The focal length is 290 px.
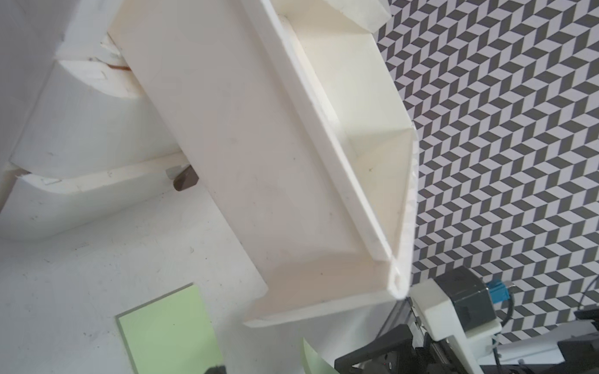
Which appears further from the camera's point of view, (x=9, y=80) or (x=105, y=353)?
(x=105, y=353)

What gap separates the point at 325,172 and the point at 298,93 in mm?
29

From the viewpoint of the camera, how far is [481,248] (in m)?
0.668

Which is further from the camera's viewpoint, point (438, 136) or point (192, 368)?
point (438, 136)

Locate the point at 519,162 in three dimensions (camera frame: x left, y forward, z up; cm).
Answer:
(-44.6, 62.7, 4.6)

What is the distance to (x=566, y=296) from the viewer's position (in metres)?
0.602

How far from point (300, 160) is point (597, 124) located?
2.329 feet

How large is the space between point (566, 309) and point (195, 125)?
31.36 inches

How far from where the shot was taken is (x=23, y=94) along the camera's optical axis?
124 mm

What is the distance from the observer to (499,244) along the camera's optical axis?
25.69 inches

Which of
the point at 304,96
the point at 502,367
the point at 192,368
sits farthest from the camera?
the point at 192,368

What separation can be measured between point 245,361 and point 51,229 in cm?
22.0

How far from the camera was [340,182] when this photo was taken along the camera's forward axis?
0.113 meters

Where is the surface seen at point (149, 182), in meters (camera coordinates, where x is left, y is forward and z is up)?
(0.125, 0.236, 0.003)

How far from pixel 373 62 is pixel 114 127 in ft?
0.828

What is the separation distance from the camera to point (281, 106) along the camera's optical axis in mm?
111

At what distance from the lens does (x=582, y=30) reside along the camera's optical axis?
57.0 centimetres

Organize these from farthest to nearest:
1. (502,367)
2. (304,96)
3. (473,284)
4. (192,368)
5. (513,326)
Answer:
(513,326)
(192,368)
(502,367)
(473,284)
(304,96)

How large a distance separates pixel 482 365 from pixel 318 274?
0.664ft

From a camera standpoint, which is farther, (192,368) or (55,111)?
(192,368)

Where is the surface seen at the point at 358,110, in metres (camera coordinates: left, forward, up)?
(-0.065, 0.329, 0.077)

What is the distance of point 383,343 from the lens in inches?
11.24

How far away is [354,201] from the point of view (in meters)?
0.113
